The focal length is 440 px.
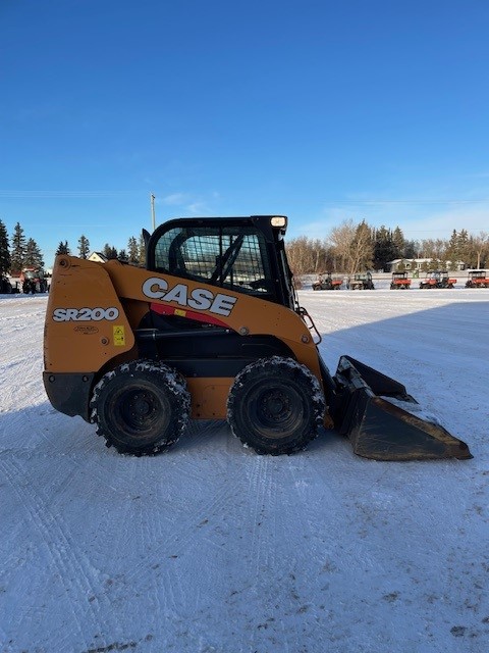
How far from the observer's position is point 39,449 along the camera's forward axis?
418 cm

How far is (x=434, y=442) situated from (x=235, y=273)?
7.42 feet

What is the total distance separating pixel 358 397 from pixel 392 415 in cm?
35

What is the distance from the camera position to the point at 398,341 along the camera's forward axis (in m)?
10.4

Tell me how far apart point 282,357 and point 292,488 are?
3.74 ft

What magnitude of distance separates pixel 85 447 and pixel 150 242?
6.72 ft

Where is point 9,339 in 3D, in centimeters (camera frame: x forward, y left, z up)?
(1125, 598, -32)

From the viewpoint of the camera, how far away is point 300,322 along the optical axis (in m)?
4.01

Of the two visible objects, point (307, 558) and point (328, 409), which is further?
point (328, 409)

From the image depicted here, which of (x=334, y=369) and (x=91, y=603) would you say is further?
(x=334, y=369)

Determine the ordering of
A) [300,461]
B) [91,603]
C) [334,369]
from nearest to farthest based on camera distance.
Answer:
1. [91,603]
2. [300,461]
3. [334,369]

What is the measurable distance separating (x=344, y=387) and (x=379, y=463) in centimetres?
91

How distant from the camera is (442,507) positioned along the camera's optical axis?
305cm

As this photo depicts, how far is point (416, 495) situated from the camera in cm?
321

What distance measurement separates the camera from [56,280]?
3941 mm

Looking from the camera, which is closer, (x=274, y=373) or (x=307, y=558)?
(x=307, y=558)

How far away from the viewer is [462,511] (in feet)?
9.84

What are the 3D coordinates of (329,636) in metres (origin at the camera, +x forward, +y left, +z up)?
(2.06, -0.40, -1.44)

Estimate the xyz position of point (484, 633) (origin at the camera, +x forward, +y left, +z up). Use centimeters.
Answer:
(204, -111, -142)

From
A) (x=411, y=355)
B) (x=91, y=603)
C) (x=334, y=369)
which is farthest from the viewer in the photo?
(x=411, y=355)

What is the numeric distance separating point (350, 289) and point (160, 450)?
45.4m

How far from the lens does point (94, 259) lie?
4.62 meters

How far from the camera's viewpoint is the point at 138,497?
330 centimetres
